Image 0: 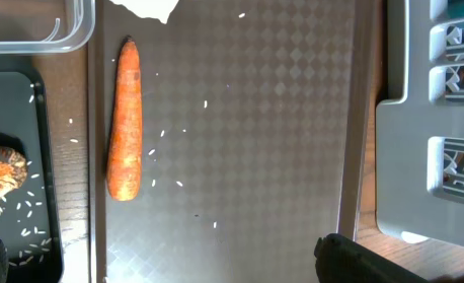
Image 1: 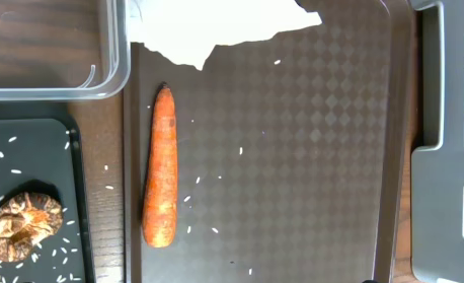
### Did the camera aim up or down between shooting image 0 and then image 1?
Up.

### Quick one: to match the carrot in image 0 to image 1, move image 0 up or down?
Down.

